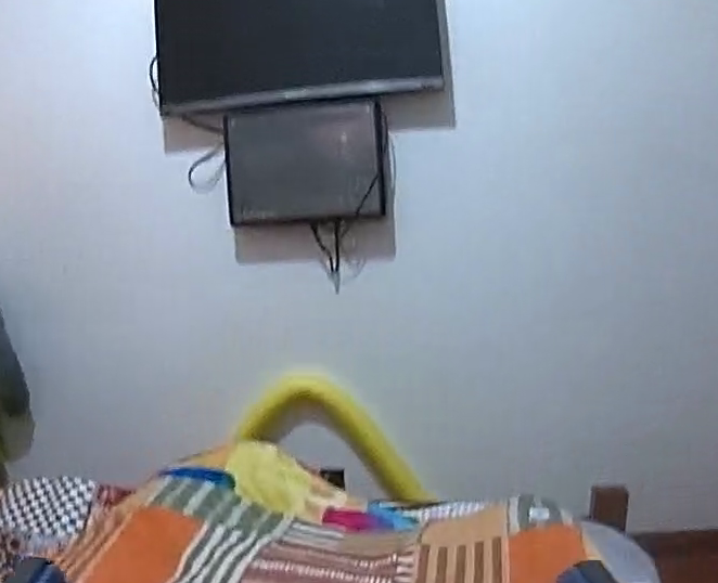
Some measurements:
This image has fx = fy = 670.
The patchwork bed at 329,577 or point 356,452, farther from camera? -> point 356,452
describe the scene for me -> A bed with a colorful patchwork cover fills the bottom of the view, with a bent yellow tube standing behind it. On the pale wall above are a dark screen and a smaller dark panel below it, with loose cables hanging around them. A dark gripper tip shows at each bottom corner.
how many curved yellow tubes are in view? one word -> One
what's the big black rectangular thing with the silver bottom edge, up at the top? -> a wall-mounted TV
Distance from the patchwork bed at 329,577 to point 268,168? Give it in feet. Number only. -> 3.7
